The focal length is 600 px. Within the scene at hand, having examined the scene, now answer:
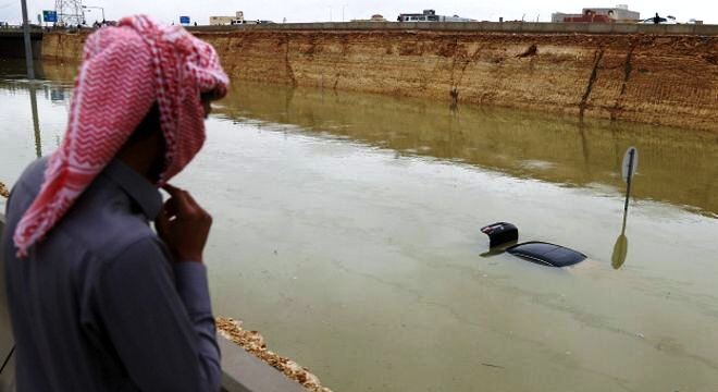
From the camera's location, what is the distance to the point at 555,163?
15.8 meters

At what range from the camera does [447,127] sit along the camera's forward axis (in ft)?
72.3

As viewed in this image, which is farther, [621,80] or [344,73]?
[344,73]

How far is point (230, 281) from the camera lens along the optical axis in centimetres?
701

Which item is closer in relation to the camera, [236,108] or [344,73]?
[236,108]

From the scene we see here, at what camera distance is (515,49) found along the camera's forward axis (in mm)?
28984

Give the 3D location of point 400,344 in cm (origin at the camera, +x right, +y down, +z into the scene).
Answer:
(39, 140, 566)

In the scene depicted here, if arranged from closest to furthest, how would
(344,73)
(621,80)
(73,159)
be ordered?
(73,159)
(621,80)
(344,73)

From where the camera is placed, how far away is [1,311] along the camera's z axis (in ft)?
10.5

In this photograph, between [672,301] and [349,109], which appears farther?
[349,109]

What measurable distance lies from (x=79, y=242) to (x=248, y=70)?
45.2 meters

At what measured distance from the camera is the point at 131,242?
1075mm

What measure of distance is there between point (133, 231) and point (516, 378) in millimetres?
4677

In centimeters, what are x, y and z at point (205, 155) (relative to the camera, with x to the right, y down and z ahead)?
(-385, -102, 1504)

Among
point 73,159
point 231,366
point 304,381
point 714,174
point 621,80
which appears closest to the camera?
point 73,159

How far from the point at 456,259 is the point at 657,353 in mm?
2847

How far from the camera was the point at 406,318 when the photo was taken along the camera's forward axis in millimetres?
6242

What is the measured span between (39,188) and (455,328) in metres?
5.25

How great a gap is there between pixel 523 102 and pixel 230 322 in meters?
24.2

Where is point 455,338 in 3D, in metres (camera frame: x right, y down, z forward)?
(0.94, 1.39, 5.88)

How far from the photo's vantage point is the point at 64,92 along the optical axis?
2981 cm

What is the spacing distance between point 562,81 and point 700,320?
848 inches

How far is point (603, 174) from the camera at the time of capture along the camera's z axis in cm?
1457
